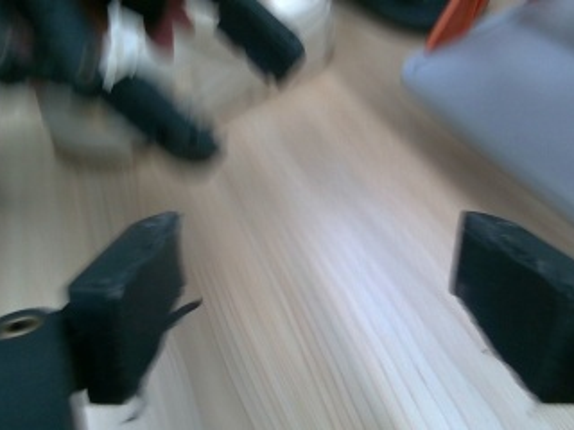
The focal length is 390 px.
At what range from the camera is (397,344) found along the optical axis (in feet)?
0.639

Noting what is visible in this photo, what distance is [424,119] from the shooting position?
281 mm

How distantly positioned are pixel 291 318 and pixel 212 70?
233 millimetres

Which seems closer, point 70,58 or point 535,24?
point 70,58

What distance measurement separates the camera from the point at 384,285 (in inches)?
8.41

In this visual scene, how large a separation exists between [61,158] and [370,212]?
10.40 inches

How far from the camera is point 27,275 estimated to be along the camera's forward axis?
0.867ft

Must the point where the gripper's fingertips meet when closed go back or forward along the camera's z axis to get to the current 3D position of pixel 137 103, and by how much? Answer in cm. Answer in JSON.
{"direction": "forward", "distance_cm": 2.2}

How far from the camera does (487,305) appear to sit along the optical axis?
8.2 cm

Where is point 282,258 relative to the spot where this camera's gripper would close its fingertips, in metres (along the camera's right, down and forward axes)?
(-0.011, 0.018, 0.123)

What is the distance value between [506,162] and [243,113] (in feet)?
0.644

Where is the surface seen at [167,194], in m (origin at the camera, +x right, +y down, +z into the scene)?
(-0.087, -0.015, 0.283)

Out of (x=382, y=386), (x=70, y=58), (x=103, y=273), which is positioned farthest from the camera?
(x=382, y=386)

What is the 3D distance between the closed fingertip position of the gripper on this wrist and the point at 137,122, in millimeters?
77

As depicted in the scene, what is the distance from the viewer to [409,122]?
0.281 m

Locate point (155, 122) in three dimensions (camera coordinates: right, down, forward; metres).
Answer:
(-0.046, -0.032, 0.135)

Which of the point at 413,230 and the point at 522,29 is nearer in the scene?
the point at 413,230

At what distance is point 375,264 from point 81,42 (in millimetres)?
174

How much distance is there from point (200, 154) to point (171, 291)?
6.5cm

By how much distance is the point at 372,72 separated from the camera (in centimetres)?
32.2

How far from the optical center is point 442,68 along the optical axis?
295 mm

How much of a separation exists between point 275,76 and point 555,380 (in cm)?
14.9

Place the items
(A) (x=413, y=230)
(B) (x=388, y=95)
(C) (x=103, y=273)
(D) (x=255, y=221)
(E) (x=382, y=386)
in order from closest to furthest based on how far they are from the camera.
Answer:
(C) (x=103, y=273), (E) (x=382, y=386), (A) (x=413, y=230), (D) (x=255, y=221), (B) (x=388, y=95)

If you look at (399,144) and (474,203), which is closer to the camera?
(474,203)

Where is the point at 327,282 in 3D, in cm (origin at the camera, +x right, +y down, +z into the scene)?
(2.3, 3.8, 22.1)

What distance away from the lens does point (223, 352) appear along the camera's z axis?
20.9 centimetres

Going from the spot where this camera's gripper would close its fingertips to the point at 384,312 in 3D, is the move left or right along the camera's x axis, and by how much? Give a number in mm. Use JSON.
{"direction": "right", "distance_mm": 43}
